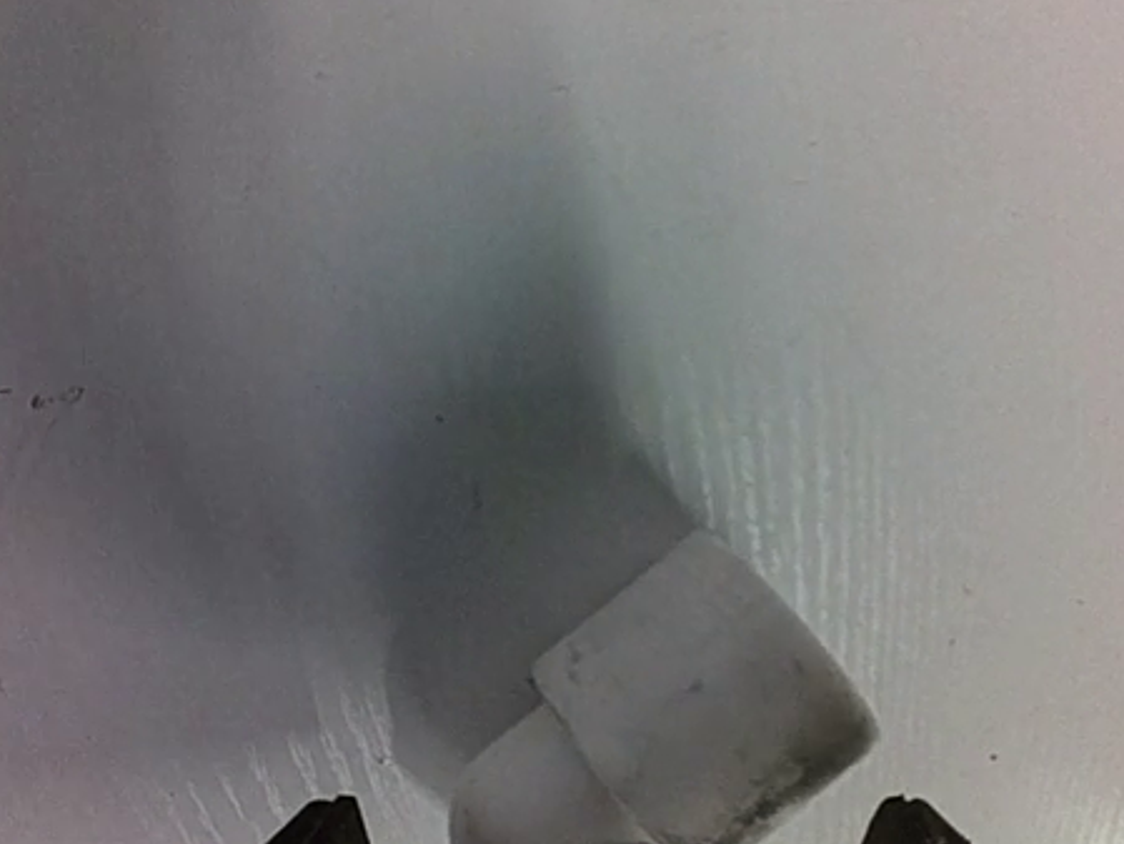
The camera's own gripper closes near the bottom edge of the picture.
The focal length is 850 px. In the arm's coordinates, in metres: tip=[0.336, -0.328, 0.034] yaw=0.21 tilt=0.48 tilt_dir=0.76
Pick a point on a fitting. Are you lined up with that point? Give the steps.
Fitting: pixel (664, 777)
Going straight down, the gripper lands at: (630, 842)
Gap right in the image ~ 0.003 m
Gap up in the image ~ 0.012 m
Image right, in the arm's axes = (cos(yaw), sin(yaw)) = (cos(0.21), sin(0.21)) = (0.978, 0.208)
Image up, in the arm's axes = (-sin(yaw), cos(yaw)) = (-0.208, 0.978)
Move = gap right * image right + gap up * image up = 0.003 * (0.978, 0.208) + 0.012 * (-0.208, 0.978) = (0.000, 0.012) m
Target = tip + move = (0.336, -0.328) + (0.000, 0.012) = (0.336, -0.316) m
Length of the move = sqrt(0.000**2 + 0.012**2) = 0.012 m
Lined up (within 0.02 m)? 0.012 < 0.02, so yes
